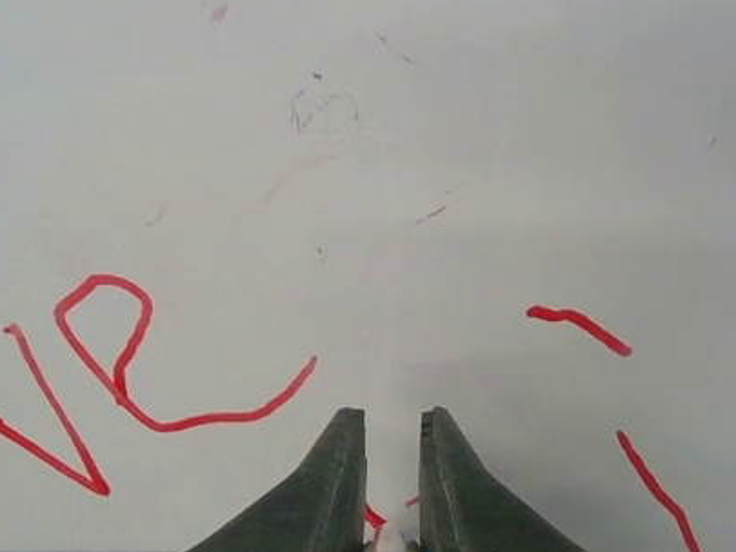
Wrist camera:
estimated depth of the spot at (220, 451) - 0.179 m.
straight-line distance the spot at (222, 304) to the spot at (51, 128) - 0.046 m.
measured distance the spot at (124, 400) to the spot at (646, 247) - 0.116 m.
distance from camera to the spot at (233, 505) - 0.185 m.
